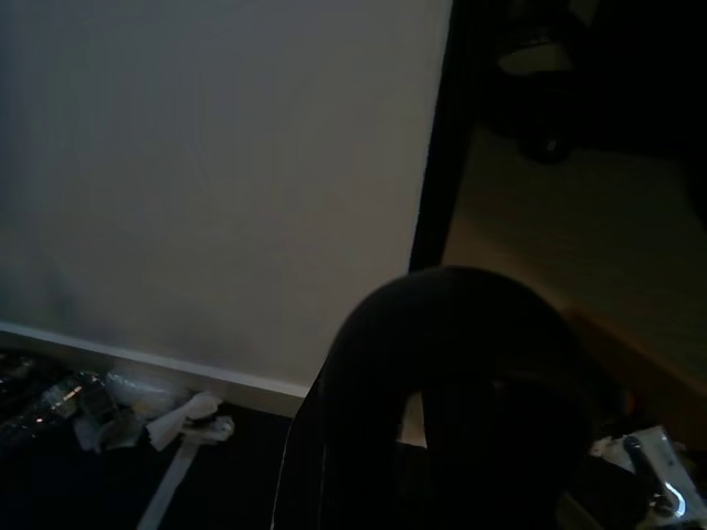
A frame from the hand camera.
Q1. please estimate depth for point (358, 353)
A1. 6.1 cm

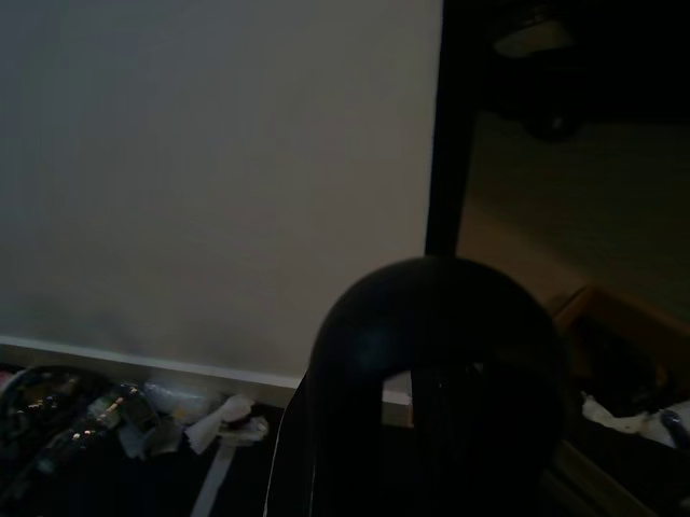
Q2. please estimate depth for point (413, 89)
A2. 31.4 cm

